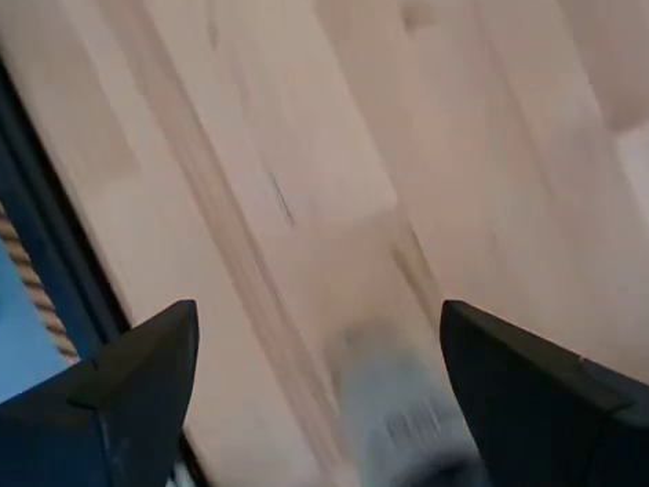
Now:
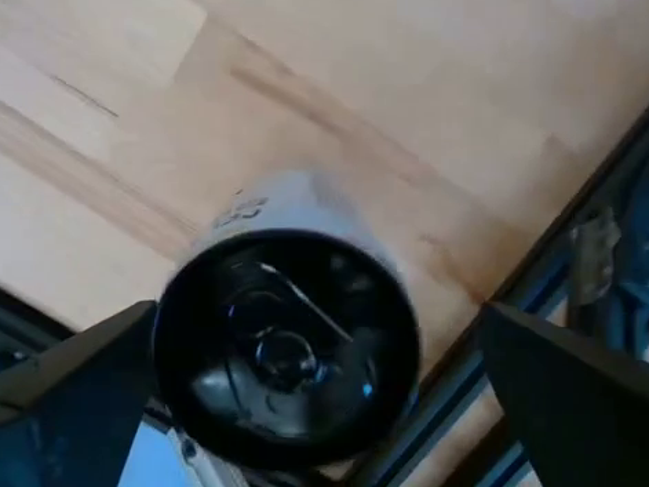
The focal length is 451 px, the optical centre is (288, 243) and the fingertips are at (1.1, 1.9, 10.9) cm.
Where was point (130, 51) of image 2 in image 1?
[331, 189]
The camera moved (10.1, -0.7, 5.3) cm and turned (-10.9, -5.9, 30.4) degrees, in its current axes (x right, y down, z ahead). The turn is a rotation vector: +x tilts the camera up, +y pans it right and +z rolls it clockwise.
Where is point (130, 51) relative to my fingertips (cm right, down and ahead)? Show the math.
Same point in image 1: (331, 189)
Lens distortion: small
Corrected for the turn = (331, 189) rotated by (10.9, 5.9, -30.4) degrees = (321, 74)
Parallax in x = 321 - 130 = 191 px
Pixels from centre = 321 - 288 = 33 px
Depth = (focal length × move right - pixels from centre × move ahead) / parallax = (451 × 10.1 - 33 × 5.3) / 191 = (4555.1 - 174.9) / 191 = 4380.2 / 191 = 22.9 cm
Right of the camera = (x - centre x) × depth / focal length = (130 - 288) × 22.9 / 451 = -8.0 cm
Down from the camera = (y - centre y) × depth / focal length = (51 - 243) × 22.9 / 451 = -9.7 cm
From the fingertips = (right, down, depth) - fingertips = (-8.0, -9.7, 22.9) - (1.1, 1.9, 10.9) = (-9.1, -11.6, 12.0) cm
Would closing now pinch that exact spot? no
